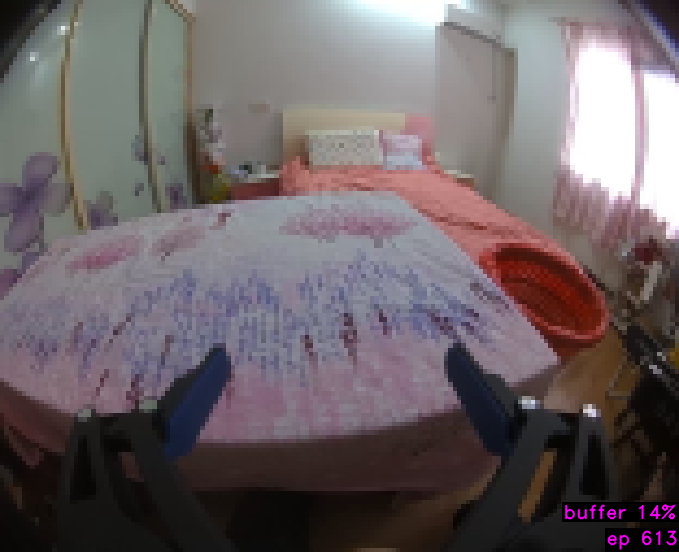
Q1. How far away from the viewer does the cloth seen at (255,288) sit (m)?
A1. 0.310

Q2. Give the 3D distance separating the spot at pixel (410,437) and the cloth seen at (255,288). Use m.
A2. 0.238

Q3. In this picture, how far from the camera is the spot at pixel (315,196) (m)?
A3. 0.616

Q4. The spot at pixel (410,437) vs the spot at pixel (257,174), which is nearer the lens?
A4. spot at pixel (410,437)

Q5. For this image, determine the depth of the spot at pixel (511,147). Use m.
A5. 2.321

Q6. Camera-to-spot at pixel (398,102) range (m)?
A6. 2.122

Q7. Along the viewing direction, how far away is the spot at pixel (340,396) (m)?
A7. 0.194

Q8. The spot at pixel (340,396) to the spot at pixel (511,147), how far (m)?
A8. 3.402

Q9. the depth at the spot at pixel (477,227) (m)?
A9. 1.170

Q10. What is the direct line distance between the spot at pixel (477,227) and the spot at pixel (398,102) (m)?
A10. 1.762

